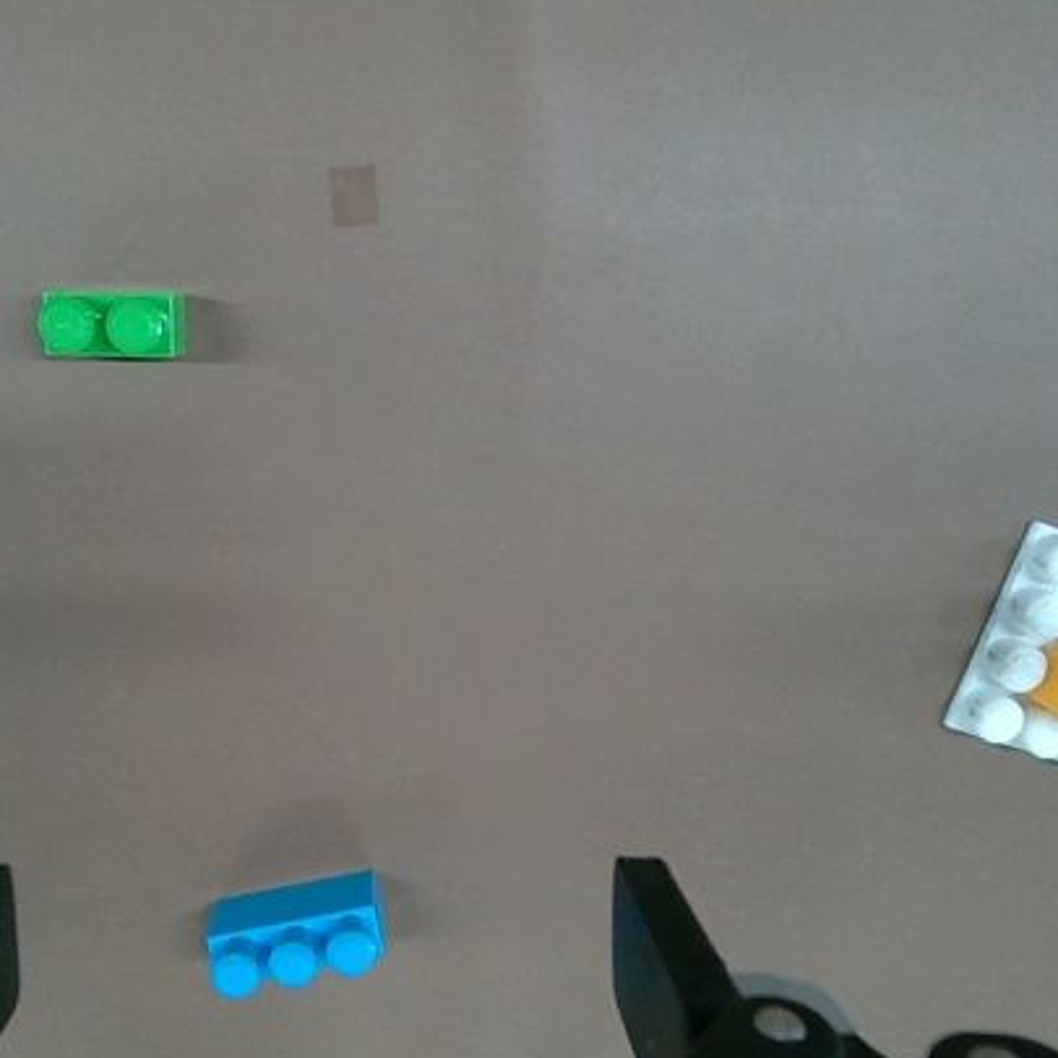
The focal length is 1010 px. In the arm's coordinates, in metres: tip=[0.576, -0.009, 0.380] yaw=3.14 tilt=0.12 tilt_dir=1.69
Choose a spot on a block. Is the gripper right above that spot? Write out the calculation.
Block: at (285, 931)
Where the gripper would land: (353, 470)
Error right in the picture: about -0.043 m
Error up in the picture: about -0.247 m
Picture right, in the arm's axes = (cos(yaw), sin(yaw)) = (cos(3.14), sin(3.14)) = (-1.000, 0.002)
Picture up, in the arm's axes = (-sin(yaw), cos(yaw)) = (-0.002, -1.000)
Move = error right * picture right + error up * picture up = -0.043 * (-1.000, 0.002) + (-0.247) * (-0.002, -1.000) = (0.043, 0.247) m
New position = tip + move = (0.576, -0.009) + (0.043, 0.247) = (0.619, 0.238) m
Length of the move = sqrt(0.043^2 + 0.247^2) = 0.251 m
Lined up (within 0.02 m)? 0.251 >= 0.02, so no
